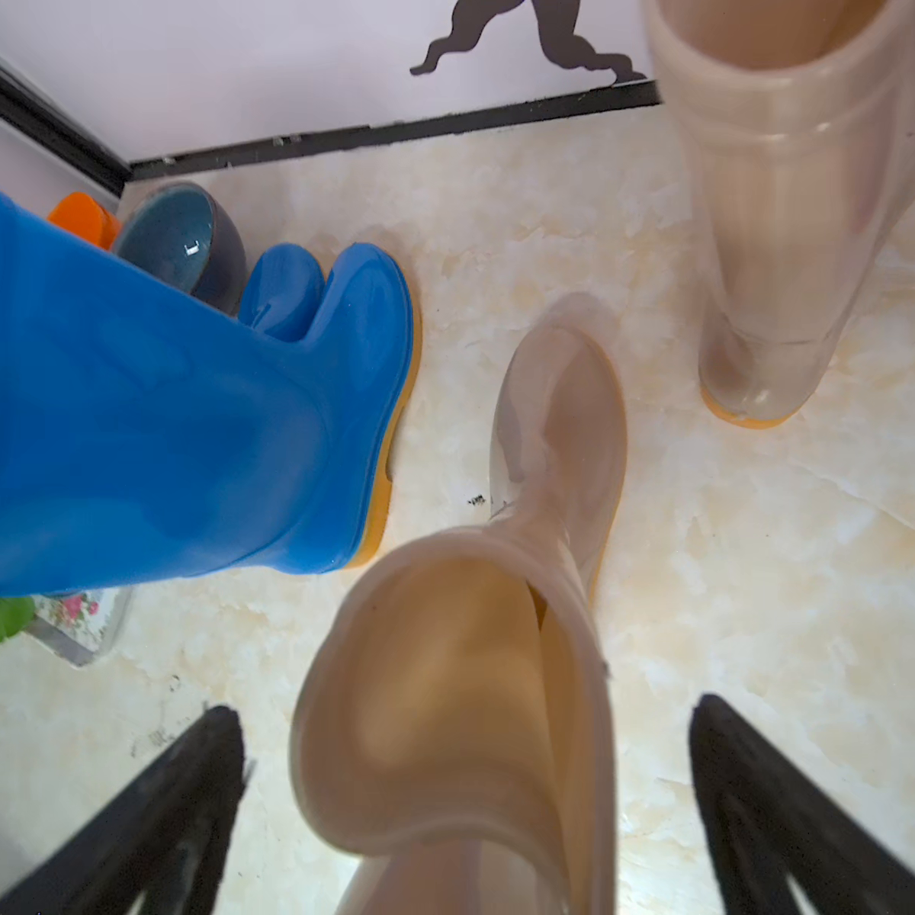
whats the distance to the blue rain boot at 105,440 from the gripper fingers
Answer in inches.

6.9 inches from the fingertips.

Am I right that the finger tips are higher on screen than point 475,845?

Yes.

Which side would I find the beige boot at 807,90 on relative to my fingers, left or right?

Right.

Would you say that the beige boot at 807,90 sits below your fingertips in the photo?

No.

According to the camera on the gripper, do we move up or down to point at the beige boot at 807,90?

Up in the wrist-cam view.

